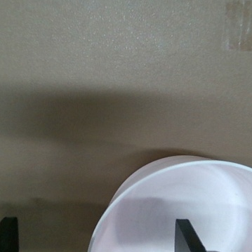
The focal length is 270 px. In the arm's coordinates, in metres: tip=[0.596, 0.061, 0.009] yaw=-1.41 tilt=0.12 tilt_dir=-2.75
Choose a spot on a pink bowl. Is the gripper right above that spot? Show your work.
Pink bowl: at (238, 203)
Where the gripper would land: (97, 224)
Gap right in the picture ~ 0.095 m
Gap up in the picture ~ 0.002 m
Picture right, in the arm's axes = (cos(yaw), sin(yaw)) = (cos(-1.41), sin(-1.41)) = (0.160, -0.987)
Picture up, in the arm's axes = (-sin(yaw), cos(yaw)) = (0.987, 0.160)
Move = gap right * picture right + gap up * picture up = 0.095 * (0.160, -0.987) + 0.002 * (0.987, 0.160) = (0.017, -0.093) m
Target = tip + move = (0.596, 0.061) + (0.017, -0.093) = (0.613, -0.032) m
Distance to move = sqrt(0.017**2 + (-0.093)**2) = 0.095 m
Lined up (within 0.02 m)? 0.095 >= 0.02, so no
